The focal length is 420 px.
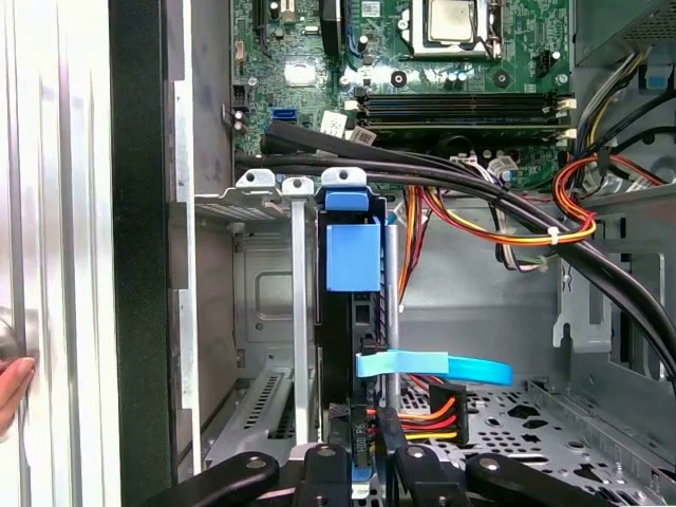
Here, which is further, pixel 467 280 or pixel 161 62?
pixel 467 280

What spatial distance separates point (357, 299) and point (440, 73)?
0.210 meters

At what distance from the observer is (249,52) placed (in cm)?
29.8

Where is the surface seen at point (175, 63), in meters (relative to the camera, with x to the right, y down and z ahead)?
(-0.059, -0.070, 0.149)

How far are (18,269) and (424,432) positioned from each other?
32.7cm

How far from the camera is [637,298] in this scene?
0.656 feet

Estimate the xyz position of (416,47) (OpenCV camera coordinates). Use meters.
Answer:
(0.055, -0.150, 0.295)

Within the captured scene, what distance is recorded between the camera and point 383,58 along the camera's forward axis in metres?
0.299

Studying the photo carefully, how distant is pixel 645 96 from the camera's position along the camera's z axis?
1.009 feet

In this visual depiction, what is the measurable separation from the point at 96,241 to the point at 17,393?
0.125 m

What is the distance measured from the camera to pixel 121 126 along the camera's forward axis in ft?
0.475

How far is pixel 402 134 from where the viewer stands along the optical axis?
27.7 cm

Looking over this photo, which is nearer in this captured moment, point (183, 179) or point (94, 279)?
point (183, 179)

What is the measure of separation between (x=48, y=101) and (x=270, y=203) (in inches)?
9.55

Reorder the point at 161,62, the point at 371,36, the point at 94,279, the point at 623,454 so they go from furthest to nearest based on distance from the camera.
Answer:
the point at 94,279 > the point at 371,36 > the point at 623,454 > the point at 161,62

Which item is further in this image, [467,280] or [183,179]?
[467,280]

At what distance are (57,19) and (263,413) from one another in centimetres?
33.1

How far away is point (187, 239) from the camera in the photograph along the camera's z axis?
153 mm

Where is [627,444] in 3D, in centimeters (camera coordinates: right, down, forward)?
(15.7, 10.1, 22.4)

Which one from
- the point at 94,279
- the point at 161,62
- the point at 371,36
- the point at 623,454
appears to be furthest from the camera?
the point at 94,279

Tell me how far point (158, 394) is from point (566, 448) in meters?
0.207

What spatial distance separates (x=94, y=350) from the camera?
32.3 cm

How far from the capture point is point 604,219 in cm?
26.3
